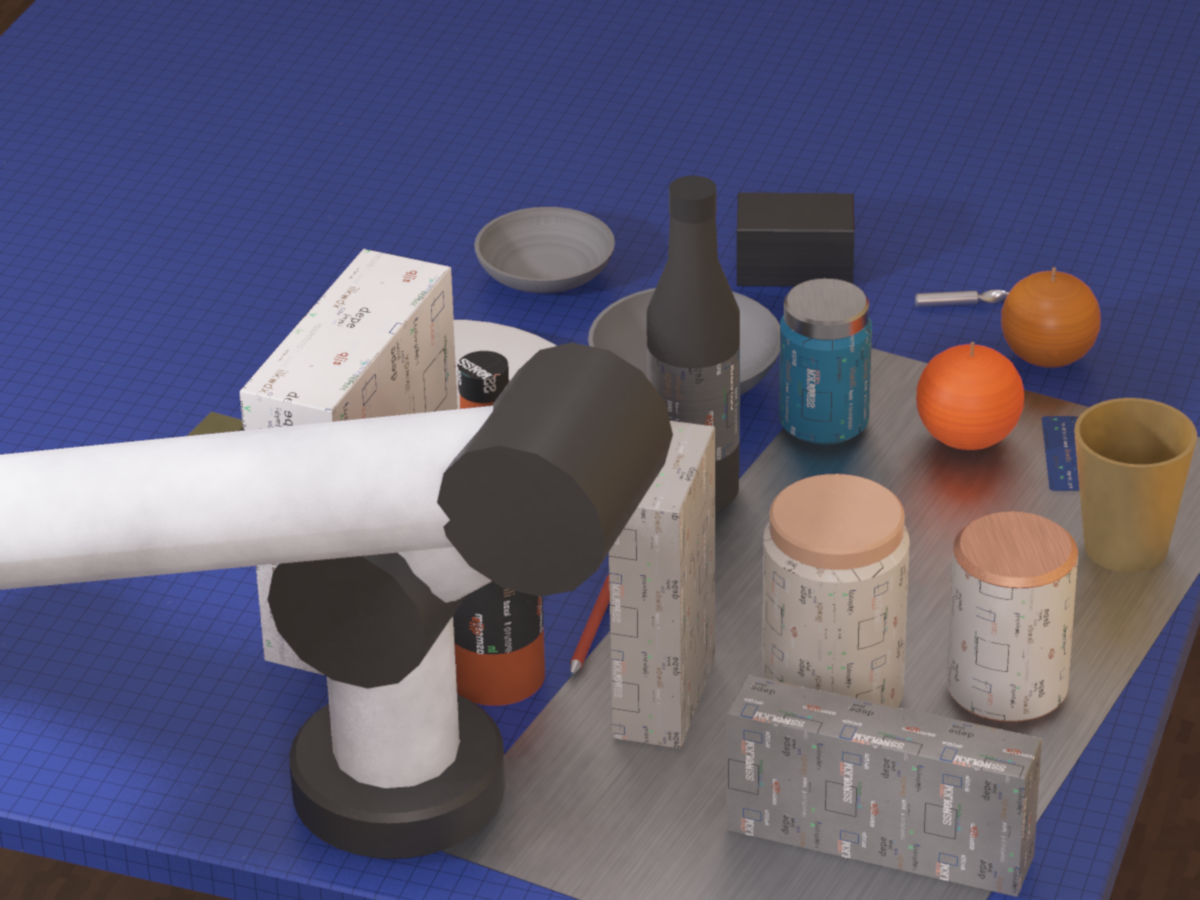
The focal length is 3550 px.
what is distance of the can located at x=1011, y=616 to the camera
6.9ft
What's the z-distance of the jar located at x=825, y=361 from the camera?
7.7ft
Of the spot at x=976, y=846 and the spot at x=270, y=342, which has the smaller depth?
the spot at x=976, y=846
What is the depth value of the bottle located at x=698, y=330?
7.4ft
